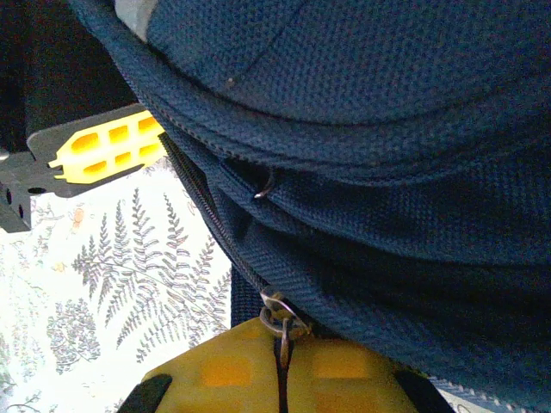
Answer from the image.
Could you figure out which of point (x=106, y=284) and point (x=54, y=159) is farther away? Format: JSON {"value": "point (x=106, y=284)"}
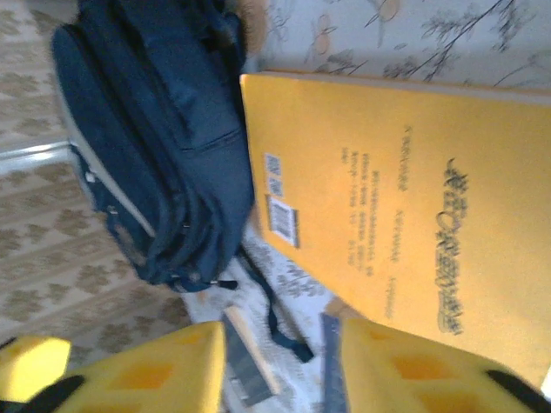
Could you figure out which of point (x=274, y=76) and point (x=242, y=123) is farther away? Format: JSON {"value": "point (x=242, y=123)"}
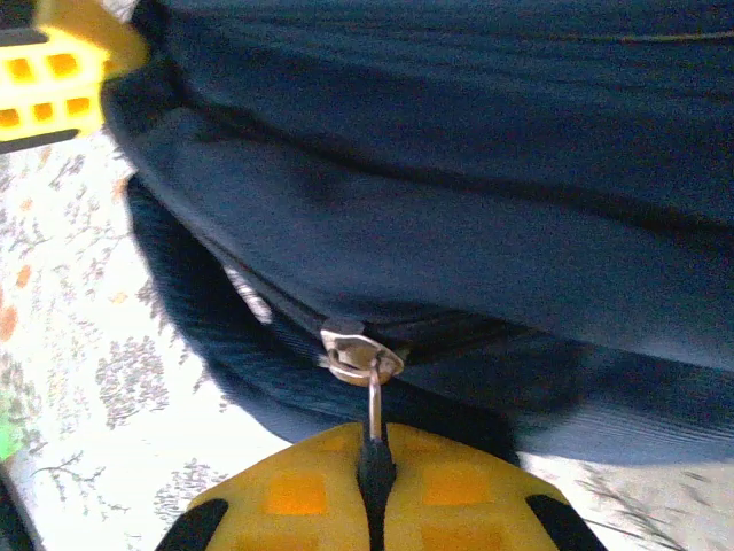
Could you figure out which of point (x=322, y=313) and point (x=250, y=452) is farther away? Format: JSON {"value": "point (x=250, y=452)"}
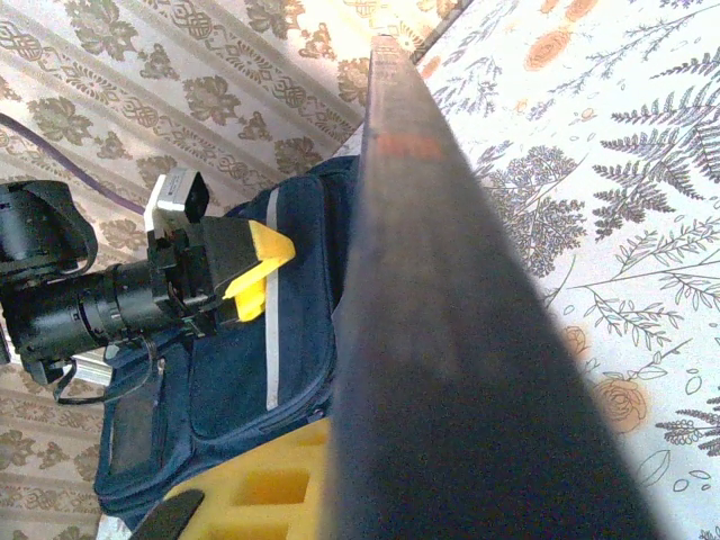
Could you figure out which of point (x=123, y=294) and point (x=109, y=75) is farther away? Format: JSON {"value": "point (x=109, y=75)"}
